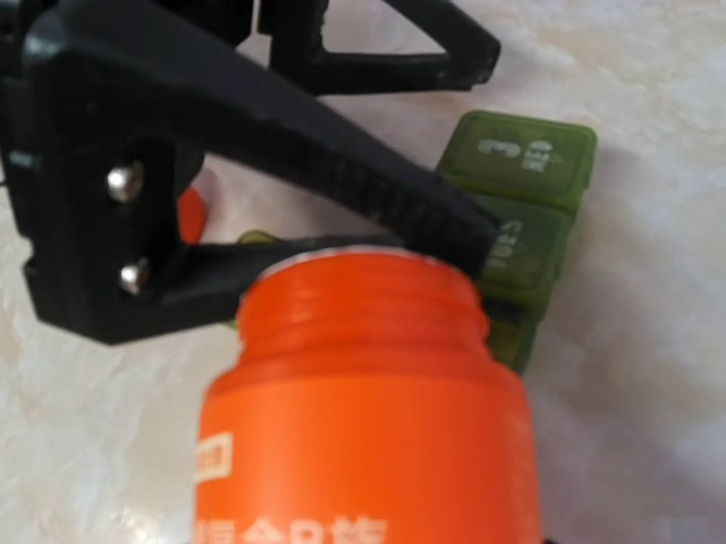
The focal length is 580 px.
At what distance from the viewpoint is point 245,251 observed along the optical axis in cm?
11.4

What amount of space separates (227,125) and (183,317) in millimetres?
44

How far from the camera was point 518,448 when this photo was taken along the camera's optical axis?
7.2 cm

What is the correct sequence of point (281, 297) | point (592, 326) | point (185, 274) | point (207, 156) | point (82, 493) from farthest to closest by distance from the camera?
point (207, 156), point (82, 493), point (592, 326), point (185, 274), point (281, 297)

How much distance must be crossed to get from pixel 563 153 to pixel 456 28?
5.3 cm

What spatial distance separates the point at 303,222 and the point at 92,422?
0.099 metres

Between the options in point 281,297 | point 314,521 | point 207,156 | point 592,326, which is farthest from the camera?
point 207,156

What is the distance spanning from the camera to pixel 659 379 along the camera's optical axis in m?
0.134

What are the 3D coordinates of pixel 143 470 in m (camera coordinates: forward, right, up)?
(0.166, -0.066, -0.061)

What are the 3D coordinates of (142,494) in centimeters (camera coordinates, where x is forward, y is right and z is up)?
(16.2, -6.5, -6.7)

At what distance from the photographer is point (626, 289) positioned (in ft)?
0.487

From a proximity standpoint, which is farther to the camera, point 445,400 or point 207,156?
point 207,156

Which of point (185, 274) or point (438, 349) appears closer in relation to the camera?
point (438, 349)

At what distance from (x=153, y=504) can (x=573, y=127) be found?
0.531 ft

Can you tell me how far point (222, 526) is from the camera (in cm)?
6.6

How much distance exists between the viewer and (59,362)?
0.657 ft

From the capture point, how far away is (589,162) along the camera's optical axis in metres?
0.145

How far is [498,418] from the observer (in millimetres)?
71

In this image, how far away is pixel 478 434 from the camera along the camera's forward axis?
67 mm

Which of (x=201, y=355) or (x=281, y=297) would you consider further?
(x=201, y=355)

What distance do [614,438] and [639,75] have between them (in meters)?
0.127

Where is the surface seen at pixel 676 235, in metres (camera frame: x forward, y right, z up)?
(0.151, 0.090, 0.011)

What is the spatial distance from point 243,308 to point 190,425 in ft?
0.311
